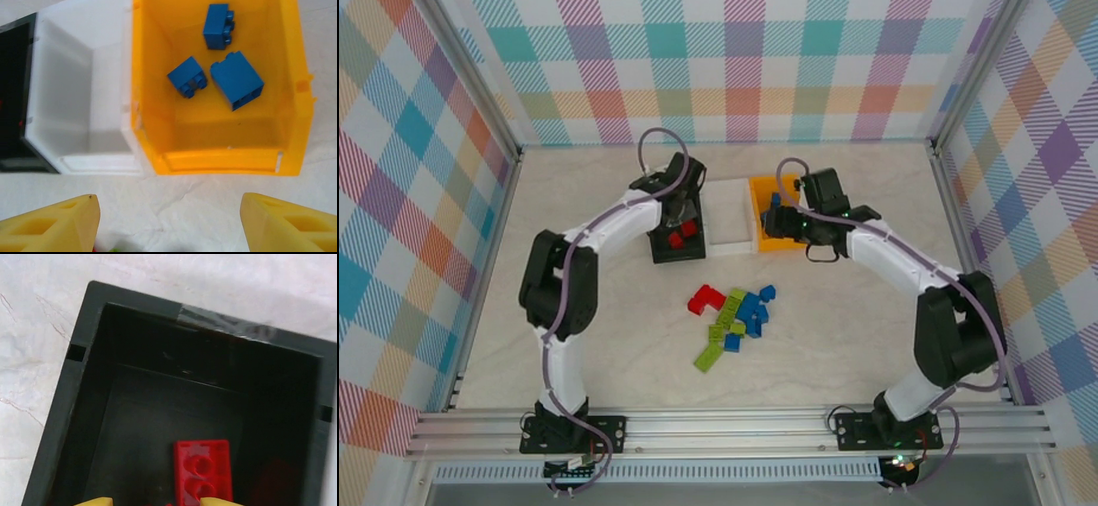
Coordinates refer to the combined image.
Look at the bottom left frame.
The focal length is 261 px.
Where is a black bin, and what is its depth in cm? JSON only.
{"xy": [69, 425], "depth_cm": 10.2}
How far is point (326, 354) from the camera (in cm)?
11.2
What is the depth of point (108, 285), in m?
0.11
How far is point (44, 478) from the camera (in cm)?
9.7
